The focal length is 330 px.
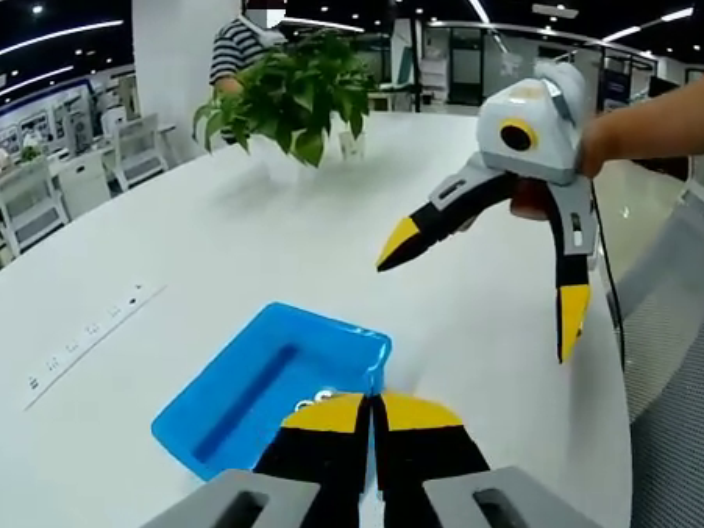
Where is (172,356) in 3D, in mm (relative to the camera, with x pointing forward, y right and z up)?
(309, -194, -102)

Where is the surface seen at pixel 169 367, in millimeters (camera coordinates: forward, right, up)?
(296, -192, -110)

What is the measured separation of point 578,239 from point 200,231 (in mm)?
572

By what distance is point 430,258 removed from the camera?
441mm

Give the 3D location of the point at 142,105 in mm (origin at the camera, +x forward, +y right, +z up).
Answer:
(2655, -2227, 1608)

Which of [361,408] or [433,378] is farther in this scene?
[433,378]

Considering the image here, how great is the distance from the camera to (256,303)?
38.2cm

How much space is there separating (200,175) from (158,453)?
84.1cm

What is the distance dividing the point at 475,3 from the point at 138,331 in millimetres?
6054

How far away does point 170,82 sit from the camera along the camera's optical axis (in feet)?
8.023

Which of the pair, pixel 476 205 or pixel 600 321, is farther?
pixel 600 321

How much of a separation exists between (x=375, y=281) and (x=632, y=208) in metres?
3.316

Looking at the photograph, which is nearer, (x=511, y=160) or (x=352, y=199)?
(x=511, y=160)

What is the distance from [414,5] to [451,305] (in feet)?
18.915

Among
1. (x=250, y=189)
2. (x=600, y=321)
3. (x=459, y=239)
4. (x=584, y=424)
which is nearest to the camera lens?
(x=584, y=424)

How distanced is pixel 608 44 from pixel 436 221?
658.5 cm

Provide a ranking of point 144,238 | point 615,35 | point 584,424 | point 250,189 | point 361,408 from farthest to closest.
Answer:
point 615,35
point 250,189
point 144,238
point 584,424
point 361,408

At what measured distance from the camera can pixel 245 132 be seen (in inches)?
24.44

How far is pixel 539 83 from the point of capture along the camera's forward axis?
0.591ft

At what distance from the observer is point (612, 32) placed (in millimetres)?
3207

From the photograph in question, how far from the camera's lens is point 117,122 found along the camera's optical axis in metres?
2.422

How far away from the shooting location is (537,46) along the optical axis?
167.32 inches

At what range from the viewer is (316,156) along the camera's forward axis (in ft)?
2.023
